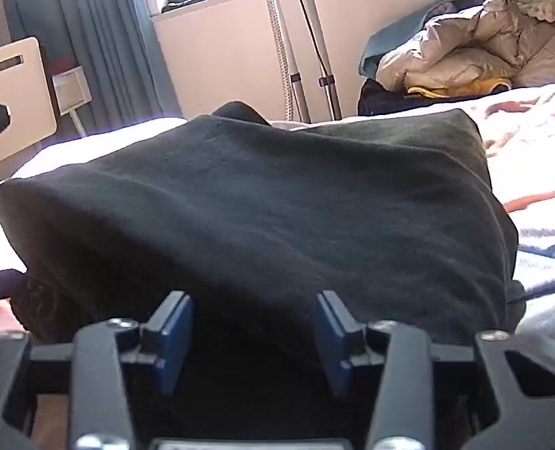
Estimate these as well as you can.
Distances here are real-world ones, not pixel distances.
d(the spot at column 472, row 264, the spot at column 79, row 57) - 2.07 m.
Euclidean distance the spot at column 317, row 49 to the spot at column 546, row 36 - 0.66 m.
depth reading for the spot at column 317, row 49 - 1.40 m.
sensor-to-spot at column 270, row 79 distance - 1.85 m.
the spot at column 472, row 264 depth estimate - 0.25 m.
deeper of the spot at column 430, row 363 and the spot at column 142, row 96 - The spot at column 142, row 96.
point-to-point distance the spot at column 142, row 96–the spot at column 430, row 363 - 2.01 m.
